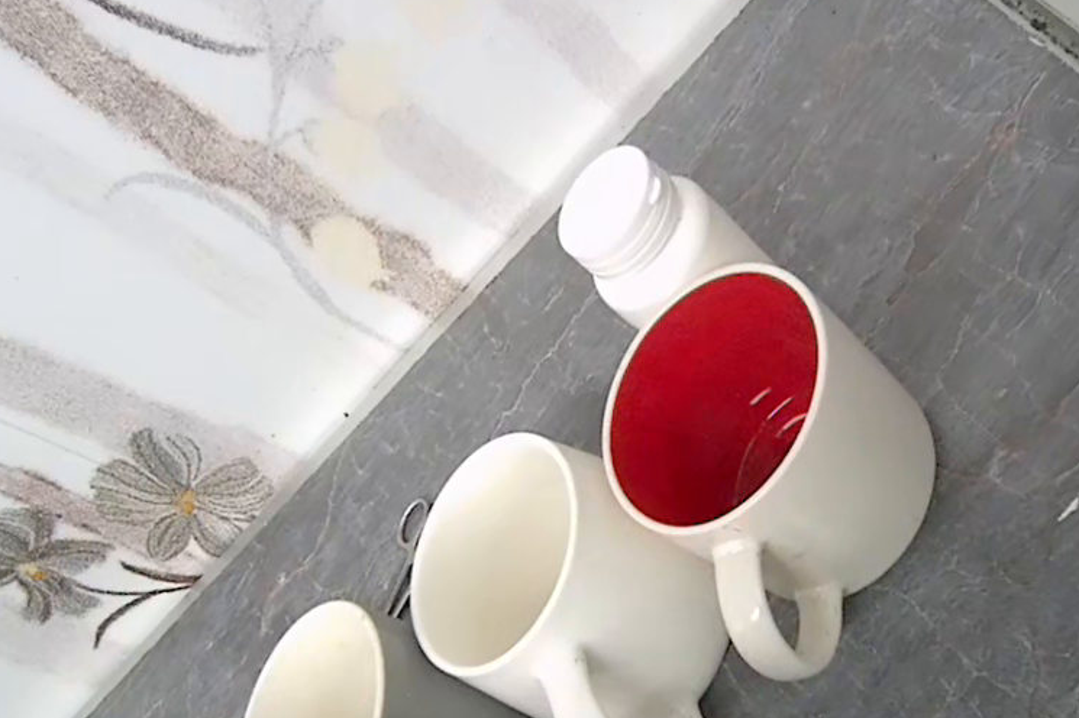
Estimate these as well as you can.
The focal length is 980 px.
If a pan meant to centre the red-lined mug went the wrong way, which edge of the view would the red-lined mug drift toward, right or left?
right
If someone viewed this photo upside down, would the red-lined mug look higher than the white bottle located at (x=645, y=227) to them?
yes
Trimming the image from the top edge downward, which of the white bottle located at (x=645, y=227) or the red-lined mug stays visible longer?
the red-lined mug
